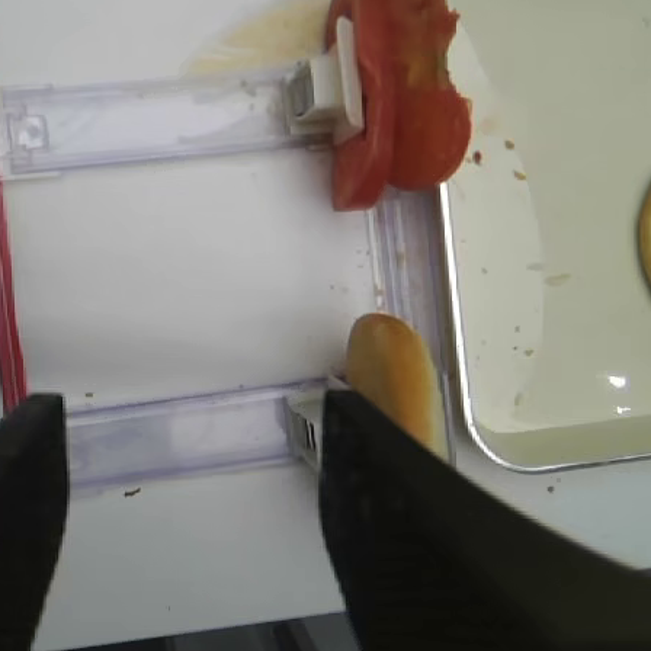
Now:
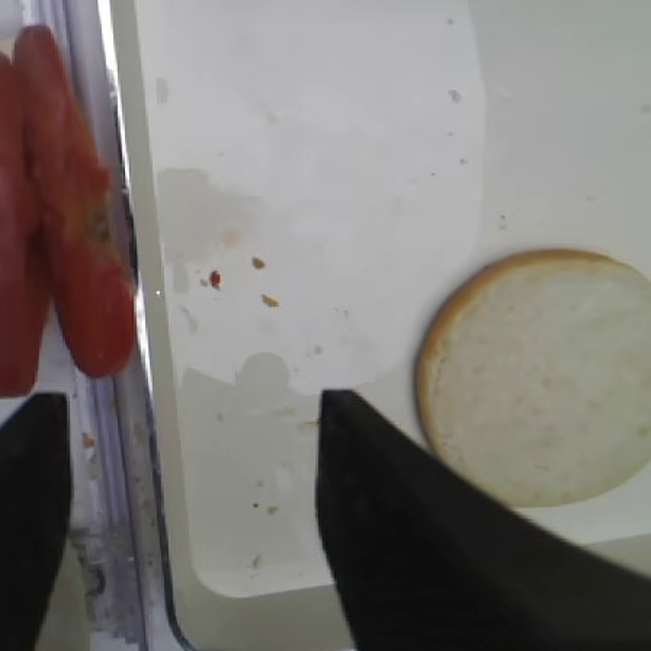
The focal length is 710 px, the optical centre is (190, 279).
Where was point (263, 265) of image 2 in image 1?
[513, 146]
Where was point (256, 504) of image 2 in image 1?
[515, 347]
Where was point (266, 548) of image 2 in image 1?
[525, 389]
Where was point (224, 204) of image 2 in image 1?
[482, 99]
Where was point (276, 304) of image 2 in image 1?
[524, 178]
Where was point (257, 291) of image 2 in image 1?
[510, 167]
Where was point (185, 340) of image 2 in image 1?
[454, 206]
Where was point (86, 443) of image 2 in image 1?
[378, 293]
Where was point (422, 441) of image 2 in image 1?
[647, 294]
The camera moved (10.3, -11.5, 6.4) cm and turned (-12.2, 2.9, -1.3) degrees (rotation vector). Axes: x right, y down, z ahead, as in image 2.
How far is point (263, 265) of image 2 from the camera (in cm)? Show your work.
Match in image 1: (513, 146)
Lens distortion: small
Without the rotation = (513, 146) rotated by (12.2, -2.9, 1.3) degrees = (494, -7)
Shift in y = -7 - 265 = -272 px
Pixels from centre = -7 - 279 = -286 px
Depth = (focal length * move down - pixels from centre * move ahead) / shift = (710 * (-11.5) - (-286) * 6.4) / (-272) = (-8165 - (-1830.4)) / (-272) = -6334.6 / (-272) = 23.3 cm
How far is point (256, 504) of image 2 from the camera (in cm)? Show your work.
Match in image 1: (515, 347)
Lens distortion: small
Without the rotation = (515, 347) rotated by (12.2, -2.9, 1.3) degrees = (473, 202)
Shift in y = 202 - 504 = -302 px
Pixels from centre = 202 - 279 = -77 px
Depth = (focal length * move down - pixels from centre * move ahead) / shift = (710 * (-11.5) - (-77) * 6.4) / (-302) = (-8165 - (-492.8)) / (-302) = -7672.2 / (-302) = 25.4 cm
